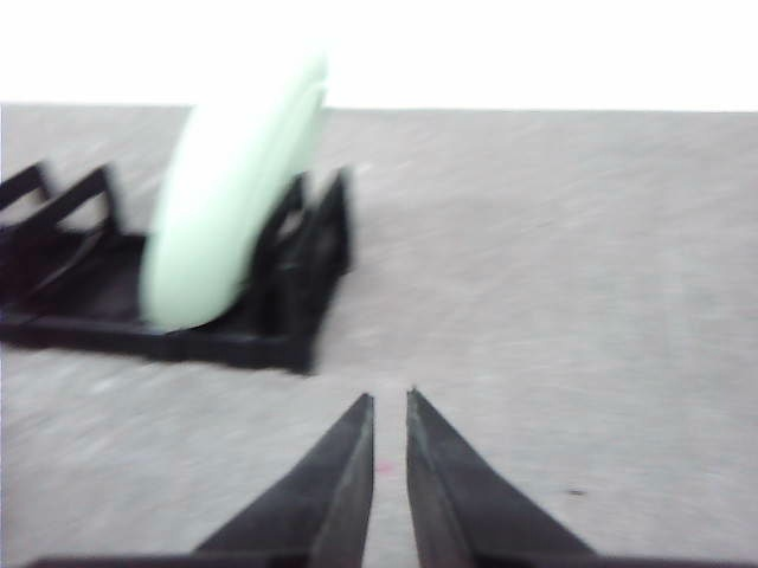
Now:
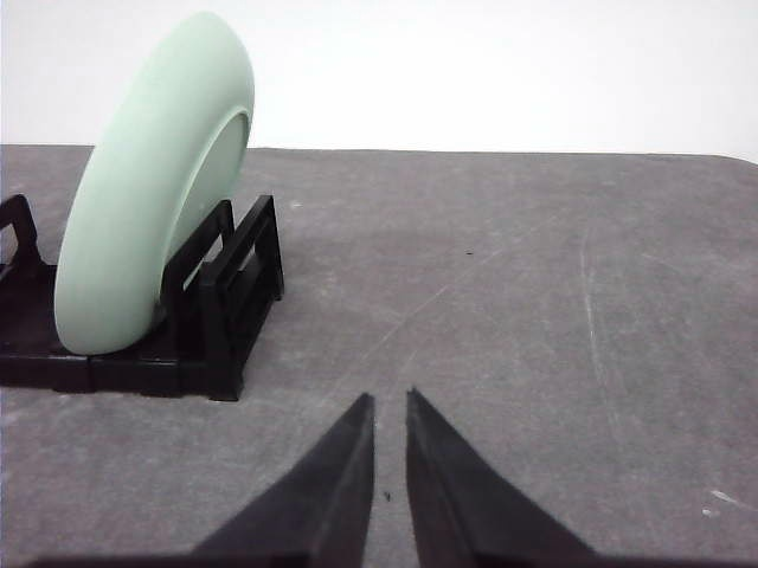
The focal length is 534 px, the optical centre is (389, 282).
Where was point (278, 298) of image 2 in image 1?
[349, 271]
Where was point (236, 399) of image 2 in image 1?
[312, 374]
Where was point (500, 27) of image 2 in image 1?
out of view
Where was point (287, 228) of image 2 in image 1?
[355, 196]
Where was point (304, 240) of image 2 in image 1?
[373, 209]
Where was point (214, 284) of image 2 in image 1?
[291, 266]
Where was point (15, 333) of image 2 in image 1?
[106, 301]
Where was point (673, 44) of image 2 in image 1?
out of view
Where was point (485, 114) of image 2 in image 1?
[563, 67]
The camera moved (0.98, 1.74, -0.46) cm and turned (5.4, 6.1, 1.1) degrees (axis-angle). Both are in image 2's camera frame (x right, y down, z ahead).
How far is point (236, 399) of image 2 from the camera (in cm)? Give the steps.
In image 1: (312, 374)
Lens distortion: small
Without the rotation = (312, 374) rotated by (-5.4, -6.1, -1.1) degrees = (253, 432)
Parallax in y = 432 - 399 = 33 px
Pixels from centre = 432 - 282 = 150 px
Depth = (focal length * move down - pixels from centre * move ahead) / parallax = (534 * 1.74 - 150 * (-0.46)) / 33 = (929.16 - (-69)) / 33 = 998.16 / 33 = 30.2 cm
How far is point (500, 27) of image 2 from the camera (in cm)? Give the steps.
In image 1: out of view, so can't triangulate
Estimated depth ~ 63.3 cm
